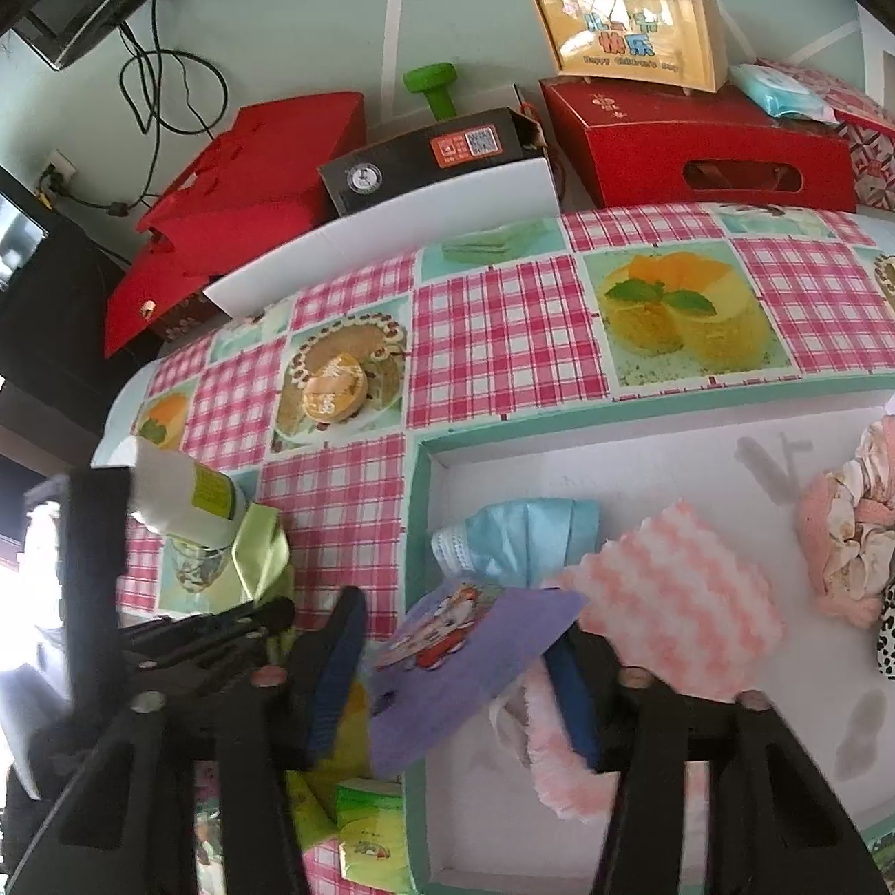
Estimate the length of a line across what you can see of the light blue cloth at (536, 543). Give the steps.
Physical size ≈ 7.4 cm
Edges: (432, 543), (597, 543)
Size in the image = 597 − 432 = 165 px
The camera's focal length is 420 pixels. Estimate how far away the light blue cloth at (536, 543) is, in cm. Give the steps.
Depth = focal length × physical size ÷ size in the image = 420 × 7.4 ÷ 165 = 18.8 cm
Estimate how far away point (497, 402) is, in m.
0.240
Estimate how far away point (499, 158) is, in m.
0.286
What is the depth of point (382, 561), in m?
0.230
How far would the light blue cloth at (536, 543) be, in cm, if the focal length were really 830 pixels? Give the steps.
Depth = focal length × physical size ÷ size in the image = 830 × 7.4 ÷ 165 = 37.2 cm
